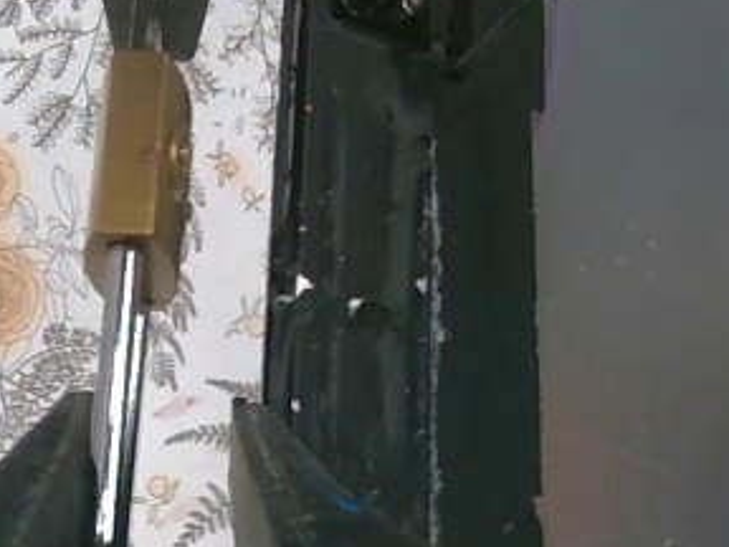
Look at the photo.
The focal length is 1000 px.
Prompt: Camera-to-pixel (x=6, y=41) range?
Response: 35.1 centimeters

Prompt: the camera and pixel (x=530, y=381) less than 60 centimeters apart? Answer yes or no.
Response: yes

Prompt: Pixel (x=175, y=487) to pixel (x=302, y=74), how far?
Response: 18.2 centimeters

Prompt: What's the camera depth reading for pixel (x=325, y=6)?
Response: 43.8 centimeters

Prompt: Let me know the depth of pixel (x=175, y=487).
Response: 34.3 centimeters

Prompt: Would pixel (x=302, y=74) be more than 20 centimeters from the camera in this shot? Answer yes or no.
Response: yes

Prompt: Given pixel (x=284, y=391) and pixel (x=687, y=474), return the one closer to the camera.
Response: pixel (x=284, y=391)

